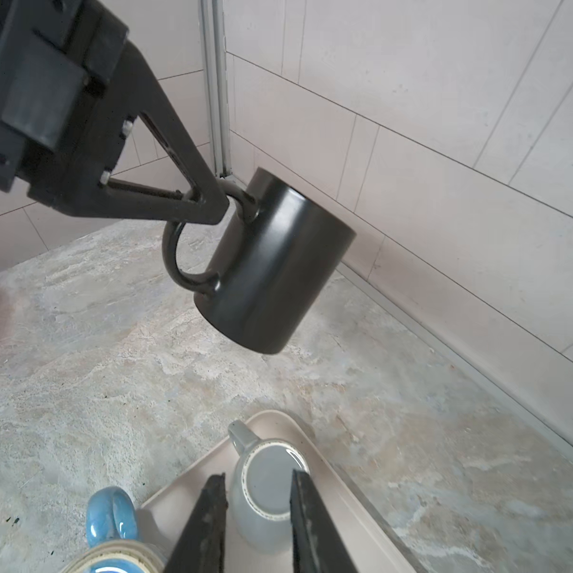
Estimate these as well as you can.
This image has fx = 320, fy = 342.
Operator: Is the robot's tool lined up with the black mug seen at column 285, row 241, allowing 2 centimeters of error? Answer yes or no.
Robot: no
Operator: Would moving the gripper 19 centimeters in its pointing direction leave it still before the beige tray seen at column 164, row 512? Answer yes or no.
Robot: no
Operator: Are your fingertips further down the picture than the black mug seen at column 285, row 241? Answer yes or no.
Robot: yes
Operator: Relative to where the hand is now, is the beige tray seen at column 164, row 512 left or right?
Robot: left
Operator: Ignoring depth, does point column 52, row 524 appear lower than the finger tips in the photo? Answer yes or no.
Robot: yes
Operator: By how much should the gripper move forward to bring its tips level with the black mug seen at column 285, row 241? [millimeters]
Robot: around 127 millimeters
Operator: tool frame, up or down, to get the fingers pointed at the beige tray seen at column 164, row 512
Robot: down
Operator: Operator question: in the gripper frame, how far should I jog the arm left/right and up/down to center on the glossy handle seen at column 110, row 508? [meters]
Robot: 0.107 meters to the left and 0.143 meters down
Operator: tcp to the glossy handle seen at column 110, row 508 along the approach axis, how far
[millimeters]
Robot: around 90 millimeters
